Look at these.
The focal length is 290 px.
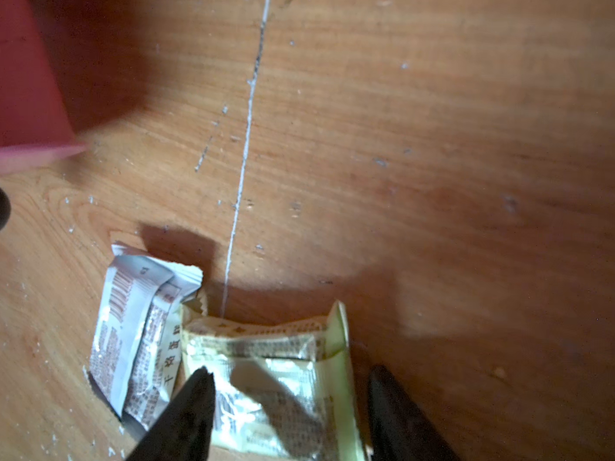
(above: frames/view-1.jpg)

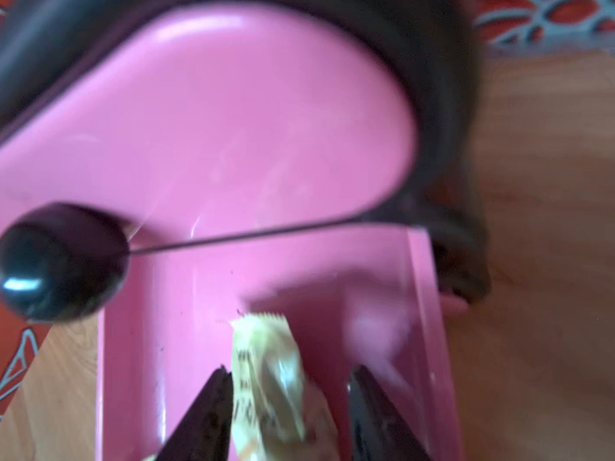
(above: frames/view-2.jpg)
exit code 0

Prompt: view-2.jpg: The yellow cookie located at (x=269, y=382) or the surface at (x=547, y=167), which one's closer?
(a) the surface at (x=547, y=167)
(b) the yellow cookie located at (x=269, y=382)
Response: (b) the yellow cookie located at (x=269, y=382)

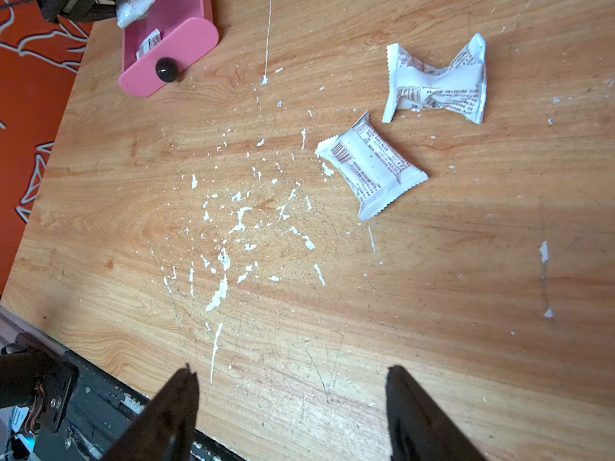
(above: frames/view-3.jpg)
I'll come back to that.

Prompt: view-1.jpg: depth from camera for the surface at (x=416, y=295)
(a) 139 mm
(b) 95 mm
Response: (b) 95 mm

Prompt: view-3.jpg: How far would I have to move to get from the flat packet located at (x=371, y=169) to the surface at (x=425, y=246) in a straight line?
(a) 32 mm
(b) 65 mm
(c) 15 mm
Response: (b) 65 mm

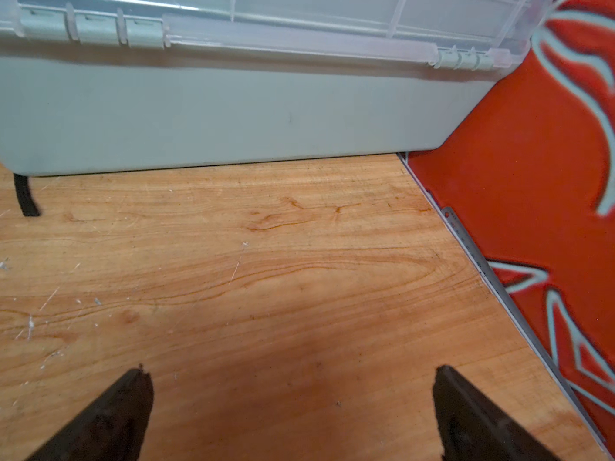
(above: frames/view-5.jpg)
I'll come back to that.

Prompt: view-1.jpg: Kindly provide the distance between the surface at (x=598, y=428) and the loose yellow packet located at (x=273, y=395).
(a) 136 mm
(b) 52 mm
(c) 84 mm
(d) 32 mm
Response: (c) 84 mm

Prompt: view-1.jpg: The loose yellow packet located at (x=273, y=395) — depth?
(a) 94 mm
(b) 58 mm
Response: (a) 94 mm

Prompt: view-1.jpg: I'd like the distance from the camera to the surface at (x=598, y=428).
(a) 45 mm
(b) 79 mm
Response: (b) 79 mm

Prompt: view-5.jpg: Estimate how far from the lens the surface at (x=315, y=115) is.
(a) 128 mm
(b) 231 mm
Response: (b) 231 mm

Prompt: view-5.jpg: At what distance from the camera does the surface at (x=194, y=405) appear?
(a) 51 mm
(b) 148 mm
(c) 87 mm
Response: (b) 148 mm

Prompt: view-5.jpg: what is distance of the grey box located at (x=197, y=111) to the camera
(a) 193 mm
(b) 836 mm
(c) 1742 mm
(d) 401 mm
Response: (a) 193 mm

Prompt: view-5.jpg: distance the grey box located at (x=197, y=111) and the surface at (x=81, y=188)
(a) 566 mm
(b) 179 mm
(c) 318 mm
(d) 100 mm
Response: (d) 100 mm

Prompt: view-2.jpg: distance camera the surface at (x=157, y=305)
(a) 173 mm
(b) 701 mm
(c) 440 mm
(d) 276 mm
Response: (a) 173 mm

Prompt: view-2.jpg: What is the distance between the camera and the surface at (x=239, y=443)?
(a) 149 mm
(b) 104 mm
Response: (b) 104 mm

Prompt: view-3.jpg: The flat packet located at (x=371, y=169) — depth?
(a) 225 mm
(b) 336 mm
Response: (a) 225 mm

